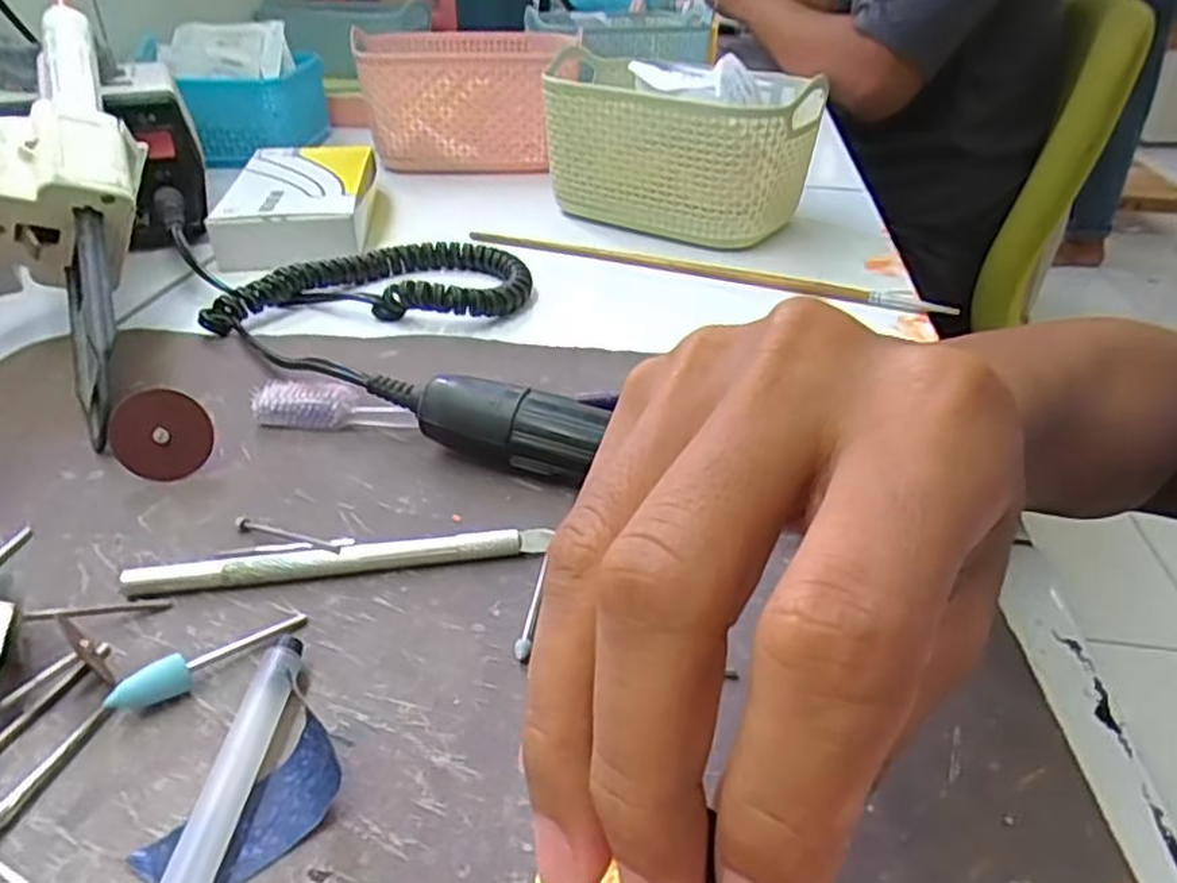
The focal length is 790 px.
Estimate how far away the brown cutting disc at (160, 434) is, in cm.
27.4
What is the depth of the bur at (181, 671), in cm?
20.7
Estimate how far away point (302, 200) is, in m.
0.478
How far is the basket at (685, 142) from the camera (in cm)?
50.5
